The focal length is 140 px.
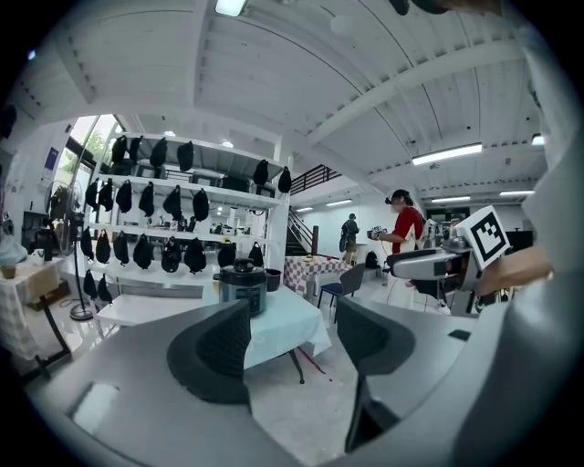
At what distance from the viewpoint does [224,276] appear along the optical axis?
1.953 feet

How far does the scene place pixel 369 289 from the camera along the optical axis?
289.4 cm

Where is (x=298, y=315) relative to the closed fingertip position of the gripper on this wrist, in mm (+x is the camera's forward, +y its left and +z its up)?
(569, -15, -401)

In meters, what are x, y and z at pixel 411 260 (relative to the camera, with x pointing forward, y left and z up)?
(0.161, -0.168, -0.042)

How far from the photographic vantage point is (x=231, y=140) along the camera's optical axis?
2571mm

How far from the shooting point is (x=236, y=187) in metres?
1.362

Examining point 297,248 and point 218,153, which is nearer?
point 218,153

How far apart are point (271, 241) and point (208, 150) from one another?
3.725ft

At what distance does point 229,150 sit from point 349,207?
15.181 feet

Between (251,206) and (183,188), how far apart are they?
93.2cm

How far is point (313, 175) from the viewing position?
522.6 cm

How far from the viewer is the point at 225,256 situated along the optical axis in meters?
1.091

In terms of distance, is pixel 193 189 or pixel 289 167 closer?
pixel 193 189

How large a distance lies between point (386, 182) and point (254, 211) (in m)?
3.779

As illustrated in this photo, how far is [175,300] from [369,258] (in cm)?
476.1

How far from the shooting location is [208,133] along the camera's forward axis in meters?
2.274

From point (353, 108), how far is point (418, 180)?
2.977 m

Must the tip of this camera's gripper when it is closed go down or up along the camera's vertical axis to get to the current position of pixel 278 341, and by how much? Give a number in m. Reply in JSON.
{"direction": "down", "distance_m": 0.488}

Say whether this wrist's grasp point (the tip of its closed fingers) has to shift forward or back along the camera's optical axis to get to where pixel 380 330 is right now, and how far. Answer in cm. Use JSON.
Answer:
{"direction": "back", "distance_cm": 6.2}

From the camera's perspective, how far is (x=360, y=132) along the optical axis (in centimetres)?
191.8

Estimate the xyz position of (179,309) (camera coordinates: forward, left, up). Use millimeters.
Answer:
(982, 1099, -749)

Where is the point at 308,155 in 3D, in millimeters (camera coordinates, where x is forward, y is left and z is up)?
(2316, -258, 1380)

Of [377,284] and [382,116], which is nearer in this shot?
[382,116]

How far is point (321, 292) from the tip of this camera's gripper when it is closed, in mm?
1957

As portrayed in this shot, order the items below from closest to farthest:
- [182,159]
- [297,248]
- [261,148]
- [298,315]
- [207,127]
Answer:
[298,315] → [182,159] → [207,127] → [261,148] → [297,248]

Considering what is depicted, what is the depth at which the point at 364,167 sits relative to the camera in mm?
3016

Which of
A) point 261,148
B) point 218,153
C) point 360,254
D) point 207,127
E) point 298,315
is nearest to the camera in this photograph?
point 298,315
